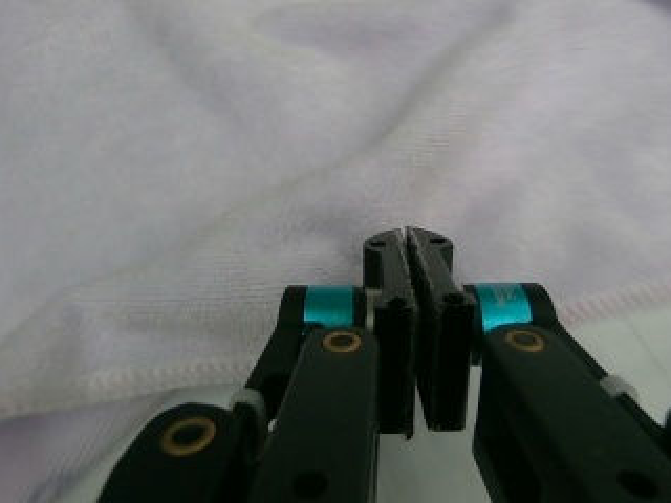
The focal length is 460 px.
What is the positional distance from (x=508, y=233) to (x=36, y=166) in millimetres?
140

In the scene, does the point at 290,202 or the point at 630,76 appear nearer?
the point at 290,202

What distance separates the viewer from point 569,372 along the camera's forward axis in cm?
6.2

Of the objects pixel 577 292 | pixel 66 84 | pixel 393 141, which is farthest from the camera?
pixel 66 84

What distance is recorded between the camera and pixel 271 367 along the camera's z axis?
0.250 feet

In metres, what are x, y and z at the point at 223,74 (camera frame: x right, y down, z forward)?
(-0.037, -0.059, 0.153)

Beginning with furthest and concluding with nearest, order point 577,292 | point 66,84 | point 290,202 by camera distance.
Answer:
point 66,84 → point 290,202 → point 577,292

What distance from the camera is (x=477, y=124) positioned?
5.26 inches

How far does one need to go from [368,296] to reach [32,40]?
0.165 metres

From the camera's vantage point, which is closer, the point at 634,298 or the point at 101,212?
the point at 634,298

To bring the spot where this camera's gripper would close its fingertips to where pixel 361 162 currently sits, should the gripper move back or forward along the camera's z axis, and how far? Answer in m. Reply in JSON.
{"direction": "forward", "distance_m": 0.020}

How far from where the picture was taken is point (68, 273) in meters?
0.127

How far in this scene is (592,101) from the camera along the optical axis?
0.448ft

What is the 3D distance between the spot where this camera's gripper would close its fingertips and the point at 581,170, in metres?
0.065

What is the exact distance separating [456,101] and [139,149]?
0.322 feet

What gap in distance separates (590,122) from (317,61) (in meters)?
0.088

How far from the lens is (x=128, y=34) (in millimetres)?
166

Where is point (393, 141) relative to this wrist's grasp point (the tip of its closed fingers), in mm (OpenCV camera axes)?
(3, -39, 22)

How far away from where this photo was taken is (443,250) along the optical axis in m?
0.095

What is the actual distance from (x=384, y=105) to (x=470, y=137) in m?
0.029

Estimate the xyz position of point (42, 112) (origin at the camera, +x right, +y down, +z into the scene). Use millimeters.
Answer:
(-96, -46, 154)

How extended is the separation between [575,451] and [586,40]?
143 mm

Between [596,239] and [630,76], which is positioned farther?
[630,76]

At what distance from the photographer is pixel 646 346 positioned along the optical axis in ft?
0.300

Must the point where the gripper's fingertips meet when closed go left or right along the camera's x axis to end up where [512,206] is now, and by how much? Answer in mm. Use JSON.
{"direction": "right", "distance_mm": 32}

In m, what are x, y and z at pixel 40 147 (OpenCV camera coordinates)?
(-0.093, -0.033, 0.147)

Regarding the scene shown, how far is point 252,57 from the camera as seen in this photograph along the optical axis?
0.155 m
